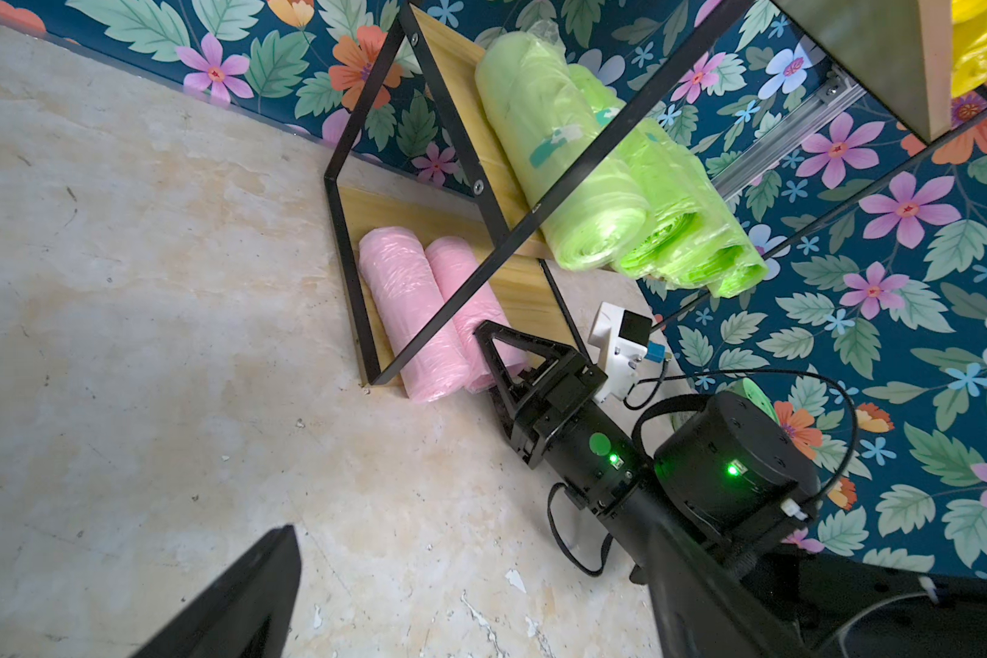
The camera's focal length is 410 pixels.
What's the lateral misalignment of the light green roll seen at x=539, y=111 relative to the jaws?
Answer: 3.1 centimetres right, roughly.
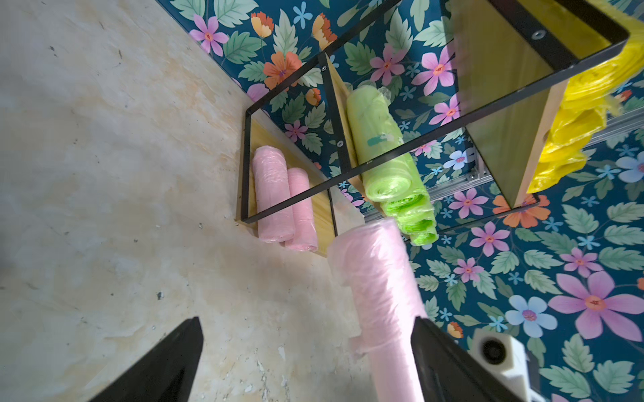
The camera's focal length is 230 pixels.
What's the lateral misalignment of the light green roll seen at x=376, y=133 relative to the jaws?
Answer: 7.4 centimetres right, roughly.
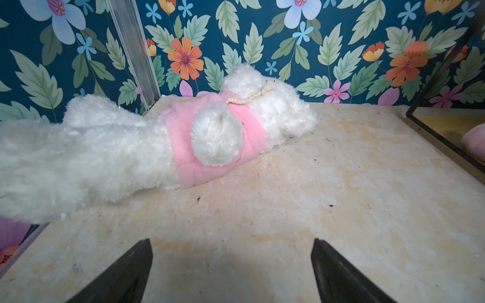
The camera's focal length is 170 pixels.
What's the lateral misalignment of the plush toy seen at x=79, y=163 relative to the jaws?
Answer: 11.4 centimetres left, roughly.
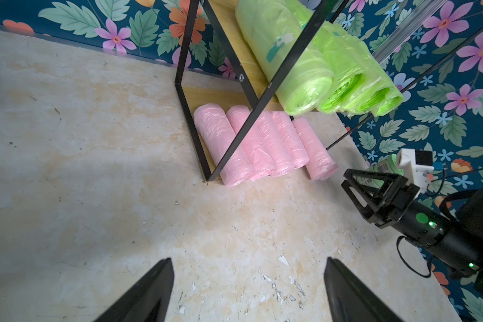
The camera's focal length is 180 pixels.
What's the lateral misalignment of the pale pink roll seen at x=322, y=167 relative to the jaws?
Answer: 14.7 centimetres right, roughly.
